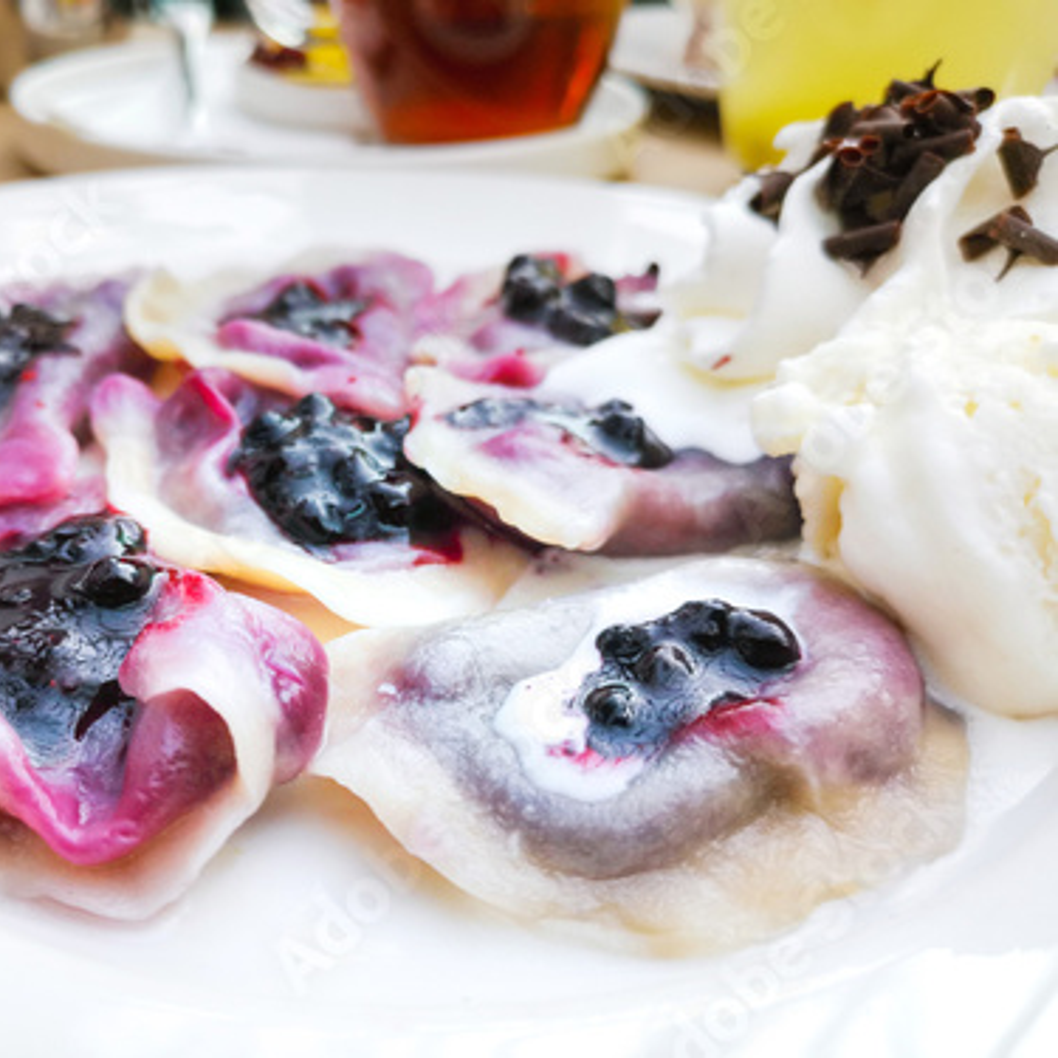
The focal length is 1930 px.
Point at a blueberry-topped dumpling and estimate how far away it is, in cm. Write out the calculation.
Pixel: (655, 751)
Opposite edges: (328, 746), (966, 763)
Span in the image = √((966 − 328)² + (763 − 746)²) = 638 px
Real span ≈ 7.3 cm
Distance from the camera = focal length × real span ÷ span in the image = 1930 × 7.3 ÷ 638 = 22.1 cm
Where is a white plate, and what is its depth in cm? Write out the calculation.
Pixel: (153, 119)
Opposite edges: (12, 102), (633, 142)
Span in the image = √((633 − 12)² + (142 − 102)²) = 622 px
Real span ≈ 14.4 cm
Distance from the camera = focal length × real span ÷ span in the image = 1930 × 14.4 ÷ 622 = 44.7 cm
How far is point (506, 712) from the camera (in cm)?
22.5
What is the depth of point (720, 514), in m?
0.26
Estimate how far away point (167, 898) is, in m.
0.21
